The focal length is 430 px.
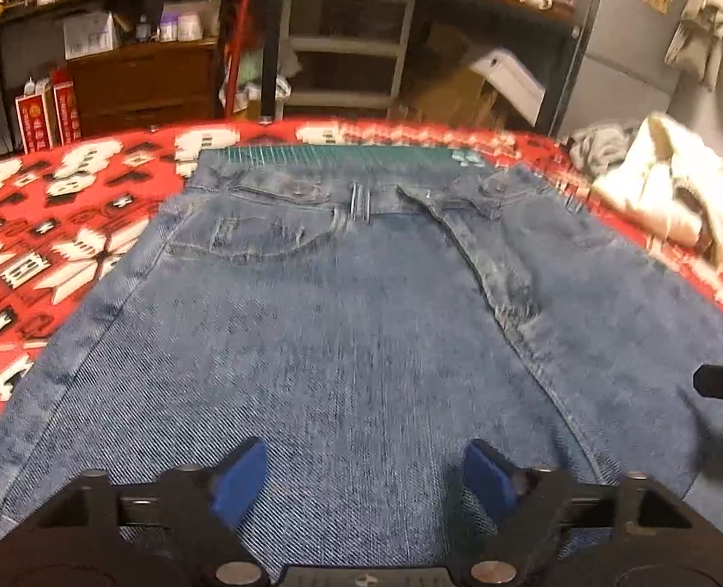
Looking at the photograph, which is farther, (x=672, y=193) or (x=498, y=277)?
(x=672, y=193)

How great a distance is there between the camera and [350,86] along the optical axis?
1474 millimetres

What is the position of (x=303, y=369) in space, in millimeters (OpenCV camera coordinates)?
(-26, 34, 192)

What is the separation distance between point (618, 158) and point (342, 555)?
0.53 m

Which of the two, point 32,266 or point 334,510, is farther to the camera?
point 32,266

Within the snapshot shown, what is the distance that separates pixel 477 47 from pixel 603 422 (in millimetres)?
1457

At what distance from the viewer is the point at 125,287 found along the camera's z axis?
218mm

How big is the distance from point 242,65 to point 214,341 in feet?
4.00

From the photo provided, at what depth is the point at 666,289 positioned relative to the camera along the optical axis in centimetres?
29.7

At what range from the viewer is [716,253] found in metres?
0.36

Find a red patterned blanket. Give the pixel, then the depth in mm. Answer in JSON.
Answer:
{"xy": [8, 267], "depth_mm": 232}

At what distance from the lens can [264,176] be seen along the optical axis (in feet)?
1.03

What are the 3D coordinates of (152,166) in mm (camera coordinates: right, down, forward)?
(-192, -123, 356)

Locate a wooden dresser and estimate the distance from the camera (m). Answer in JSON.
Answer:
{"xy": [142, 82], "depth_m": 1.104}

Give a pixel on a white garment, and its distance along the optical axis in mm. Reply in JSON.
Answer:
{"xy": [670, 203], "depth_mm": 365}

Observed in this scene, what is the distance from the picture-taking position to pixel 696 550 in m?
0.05

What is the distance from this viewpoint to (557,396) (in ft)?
0.64

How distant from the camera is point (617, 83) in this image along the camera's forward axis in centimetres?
119.2

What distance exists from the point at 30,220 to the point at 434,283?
0.32 metres

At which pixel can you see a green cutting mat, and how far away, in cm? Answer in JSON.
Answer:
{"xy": [339, 154], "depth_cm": 40.4}

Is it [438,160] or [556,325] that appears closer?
[556,325]
